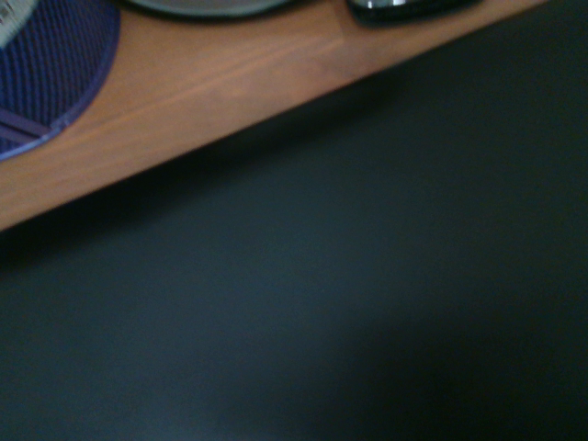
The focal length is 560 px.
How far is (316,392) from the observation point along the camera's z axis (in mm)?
205

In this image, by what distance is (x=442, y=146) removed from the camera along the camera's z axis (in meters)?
0.208

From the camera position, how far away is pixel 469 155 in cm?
20.8

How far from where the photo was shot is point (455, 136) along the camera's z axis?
208mm

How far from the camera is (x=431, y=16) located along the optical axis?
21.1cm

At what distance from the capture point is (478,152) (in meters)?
0.208

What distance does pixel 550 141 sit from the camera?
0.683 feet

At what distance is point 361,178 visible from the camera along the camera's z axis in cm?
20.8

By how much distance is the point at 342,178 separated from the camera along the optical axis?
0.208 m
